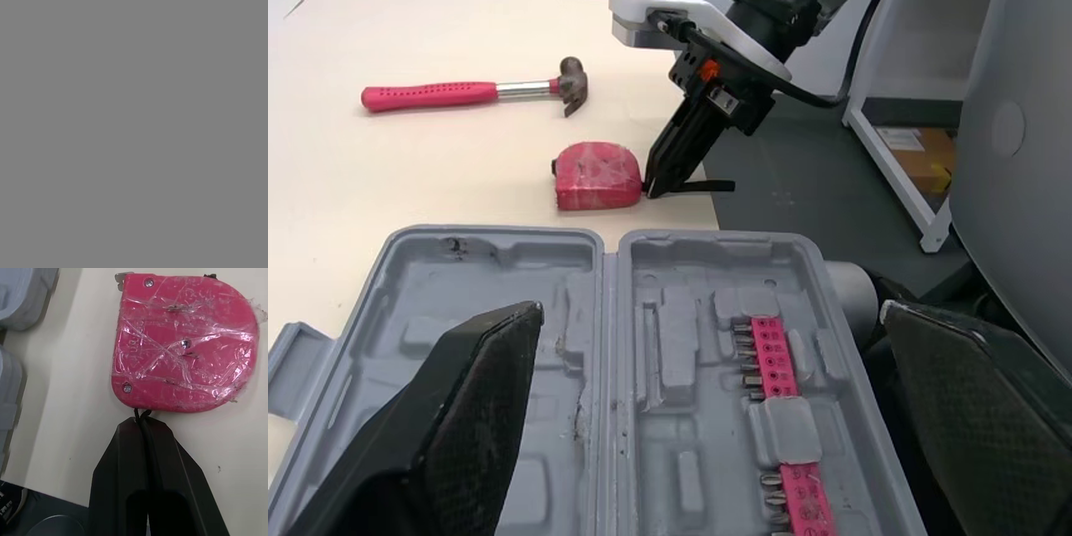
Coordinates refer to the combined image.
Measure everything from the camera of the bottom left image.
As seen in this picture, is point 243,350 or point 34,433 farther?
point 34,433

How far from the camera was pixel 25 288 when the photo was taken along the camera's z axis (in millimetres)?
93

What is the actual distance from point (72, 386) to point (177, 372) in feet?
0.168

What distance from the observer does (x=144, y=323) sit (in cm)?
9.0

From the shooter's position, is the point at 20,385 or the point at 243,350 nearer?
the point at 243,350

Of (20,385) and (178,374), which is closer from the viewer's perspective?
(178,374)

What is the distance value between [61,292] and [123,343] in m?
0.054

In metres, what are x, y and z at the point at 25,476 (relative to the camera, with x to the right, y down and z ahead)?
(-0.054, 0.038, 0.106)

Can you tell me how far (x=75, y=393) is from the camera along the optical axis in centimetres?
10.7

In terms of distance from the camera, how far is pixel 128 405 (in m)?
0.089

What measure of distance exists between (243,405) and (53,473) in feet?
0.306

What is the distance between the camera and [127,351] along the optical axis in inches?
3.50

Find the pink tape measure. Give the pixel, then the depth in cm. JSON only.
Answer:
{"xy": [183, 340], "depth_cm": 8.9}

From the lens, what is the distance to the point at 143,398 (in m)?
0.088

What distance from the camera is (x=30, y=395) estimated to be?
4.32 inches

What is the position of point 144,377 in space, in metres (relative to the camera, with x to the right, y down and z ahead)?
(0.004, -0.010, 0.089)

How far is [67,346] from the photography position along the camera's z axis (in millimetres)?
110
